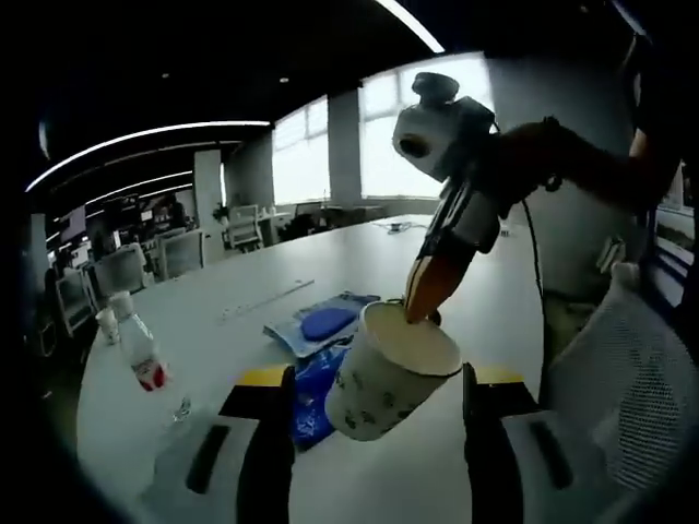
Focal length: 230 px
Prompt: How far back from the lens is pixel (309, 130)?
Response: 331.1 centimetres

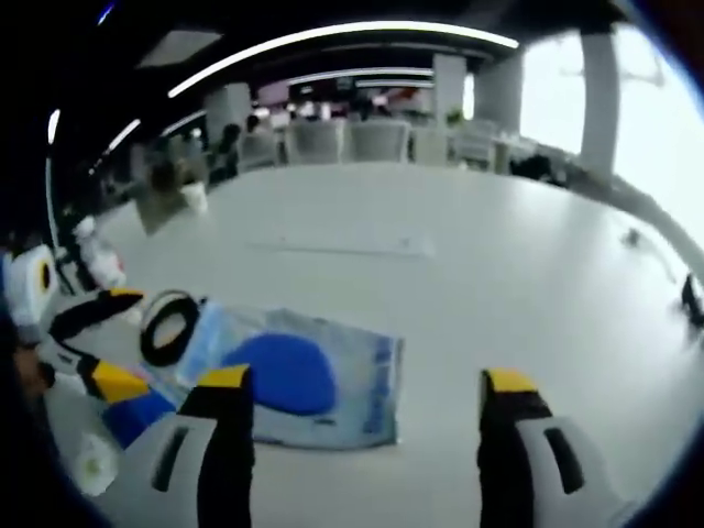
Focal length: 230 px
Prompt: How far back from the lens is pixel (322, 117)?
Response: 265.8 centimetres

